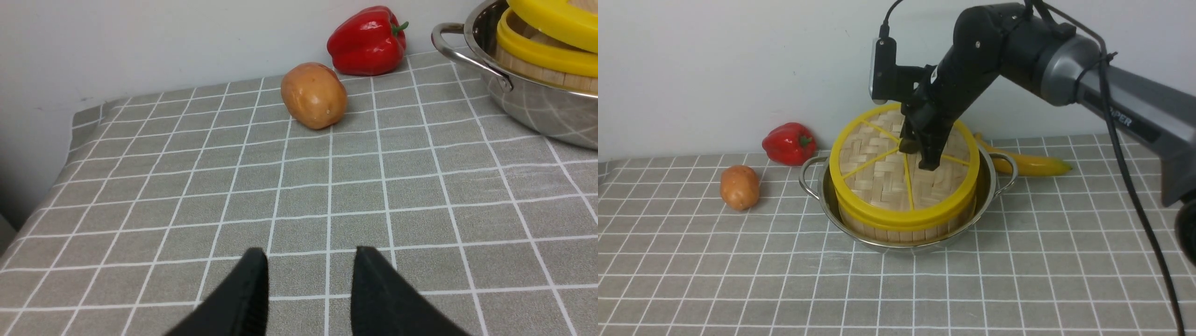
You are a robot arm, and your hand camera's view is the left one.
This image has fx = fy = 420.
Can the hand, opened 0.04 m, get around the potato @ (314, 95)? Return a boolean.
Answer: false
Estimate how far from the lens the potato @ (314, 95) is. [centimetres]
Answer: Maybe 40.5 cm.
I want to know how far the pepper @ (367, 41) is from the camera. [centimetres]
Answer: Roughly 47.2 cm from the viewpoint.
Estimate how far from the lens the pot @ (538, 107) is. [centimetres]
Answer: It's 33.3 cm away.
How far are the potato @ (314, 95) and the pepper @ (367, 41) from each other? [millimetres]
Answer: Around 116 mm, point to point.
